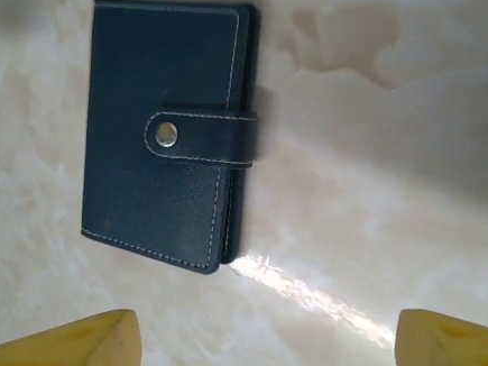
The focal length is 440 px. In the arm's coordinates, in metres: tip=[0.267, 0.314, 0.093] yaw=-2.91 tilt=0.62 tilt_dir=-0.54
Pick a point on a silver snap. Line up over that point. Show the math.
Silver snap: pixel (167, 134)
Where the gripper would land: (360, 254)
Offset right in the image ≈ -0.070 m
Offset up in the image ≈ 0.044 m
Image right, in the arm's axes = (cos(yaw), sin(yaw)) = (cos(-2.91), sin(-2.91)) = (-0.973, -0.230)
Image up, in the arm's axes = (-sin(yaw), cos(yaw)) = (0.230, -0.973)
Move = offset right × image right + offset up × image up = -0.070 × (-0.973, -0.230) + 0.044 × (0.230, -0.973) = (0.078, -0.027) m
Goal = tip + move = (0.267, 0.314) + (0.078, -0.027) = (0.345, 0.287) m
Distance to move = √(0.078² + (-0.027)²) = 0.083 m
Lined up to begin with (within 0.02 m)? 0.083 ≥ 0.02, so no
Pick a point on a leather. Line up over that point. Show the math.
Leather: pixel (172, 63)
Where the gripper would land: (360, 254)
Offset right in the image ≈ -0.069 m
Offset up in the image ≈ 0.072 m
Image right, in the arm's axes = (cos(yaw), sin(yaw)) = (cos(-2.91), sin(-2.91)) = (-0.973, -0.230)
Image up, in the arm's axes = (-sin(yaw), cos(yaw)) = (0.230, -0.973)
Move = offset right × image right + offset up × image up = -0.069 × (-0.973, -0.230) + 0.072 × (0.230, -0.973) = (0.084, -0.054) m
Goal = tip + move = (0.267, 0.314) + (0.084, -0.054) = (0.351, 0.260) m
Distance to move = √(0.084² + (-0.054)²) = 0.100 m
Lined up to begin with (within 0.02 m)? 0.100 ≥ 0.02, so no
